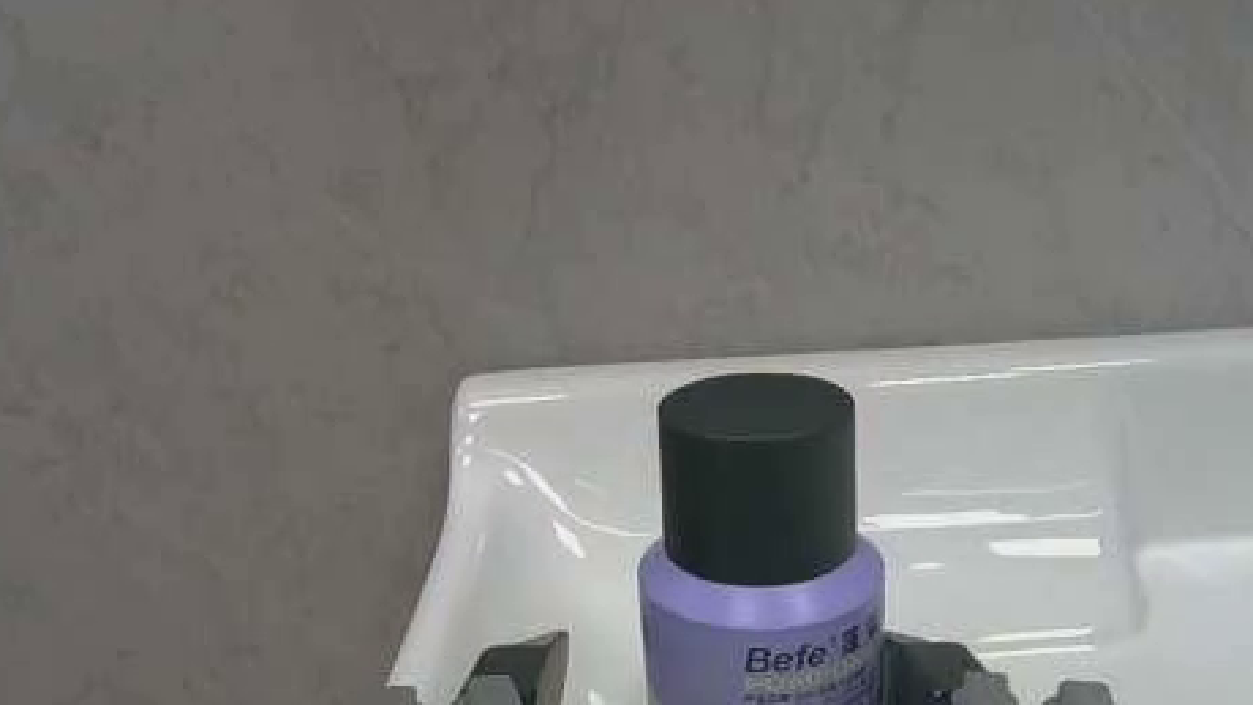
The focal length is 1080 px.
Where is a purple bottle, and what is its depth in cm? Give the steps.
Location: (761, 589)
Edges: (641, 564), (881, 564)
Apparent span = 881 − 641 = 240 px
Real span ≈ 4.2 cm
Distance = focal length × real span ÷ apparent span = 1080 × 4.2 ÷ 240 = 18.9 cm
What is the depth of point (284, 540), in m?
0.40
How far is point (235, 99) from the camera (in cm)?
33.7
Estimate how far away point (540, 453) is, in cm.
34.6
